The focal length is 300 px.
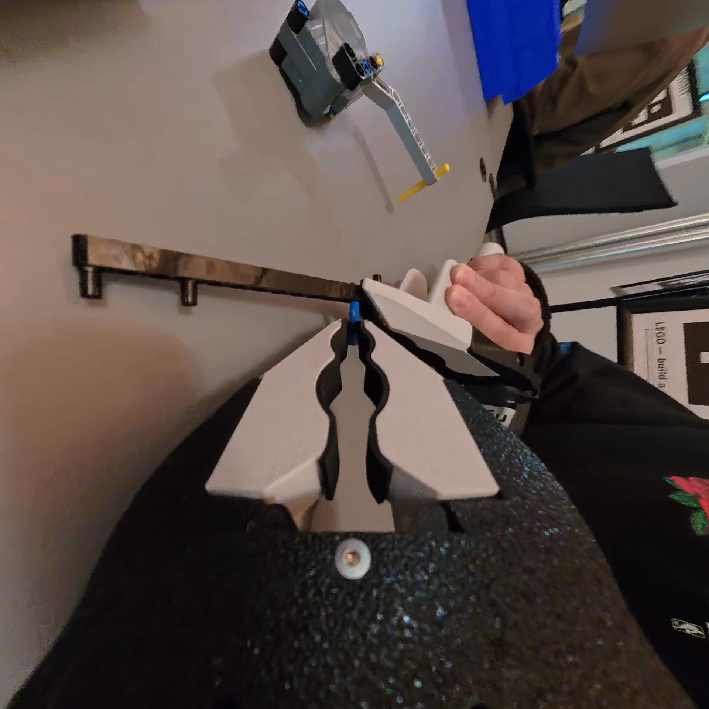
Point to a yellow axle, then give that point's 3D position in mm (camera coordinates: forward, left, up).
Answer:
[422, 183], at (199, -45, 114)

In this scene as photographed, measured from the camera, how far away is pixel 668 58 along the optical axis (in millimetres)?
649

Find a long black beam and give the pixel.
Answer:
(215, 268)

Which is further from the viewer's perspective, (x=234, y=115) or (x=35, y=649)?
(x=234, y=115)

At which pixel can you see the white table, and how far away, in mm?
[153, 153], 104 mm

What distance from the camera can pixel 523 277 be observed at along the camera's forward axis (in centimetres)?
21.5

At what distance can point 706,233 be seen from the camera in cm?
265.8

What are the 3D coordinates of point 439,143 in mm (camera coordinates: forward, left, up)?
(314, -89, 223)

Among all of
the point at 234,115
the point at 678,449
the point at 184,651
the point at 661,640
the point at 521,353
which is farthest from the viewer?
the point at 678,449

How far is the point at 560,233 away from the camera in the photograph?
11.555 ft

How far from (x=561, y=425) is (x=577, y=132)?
905mm

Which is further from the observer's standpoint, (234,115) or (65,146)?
(234,115)

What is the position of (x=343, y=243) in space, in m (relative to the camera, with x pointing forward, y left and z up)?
(0.187, 0.007, 0.070)

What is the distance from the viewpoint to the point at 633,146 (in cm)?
359.0

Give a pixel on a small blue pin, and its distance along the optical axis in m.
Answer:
(353, 312), 0.144 m

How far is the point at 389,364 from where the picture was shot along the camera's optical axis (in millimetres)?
103

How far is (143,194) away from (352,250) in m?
0.117

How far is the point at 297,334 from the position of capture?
155 millimetres

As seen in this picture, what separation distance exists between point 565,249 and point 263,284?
4.285 meters

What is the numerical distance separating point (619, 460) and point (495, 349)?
26.0 centimetres

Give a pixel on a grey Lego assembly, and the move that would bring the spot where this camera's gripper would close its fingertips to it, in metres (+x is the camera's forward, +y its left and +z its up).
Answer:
(322,65), offset (-0.015, 0.015, 0.120)

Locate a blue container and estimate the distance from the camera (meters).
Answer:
(514, 46), 0.444 meters

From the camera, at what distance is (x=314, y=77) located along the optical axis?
0.143m
